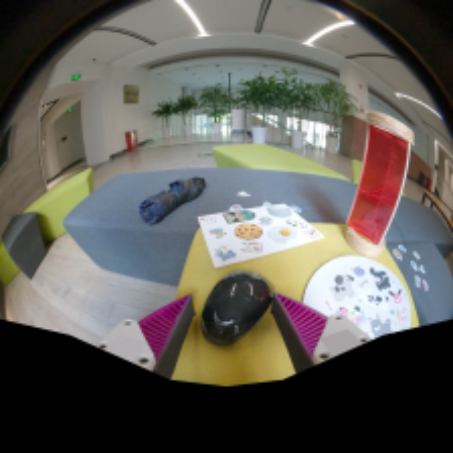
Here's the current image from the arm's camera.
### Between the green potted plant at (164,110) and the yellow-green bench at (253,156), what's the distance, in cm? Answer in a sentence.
I'd say 581.1 cm.

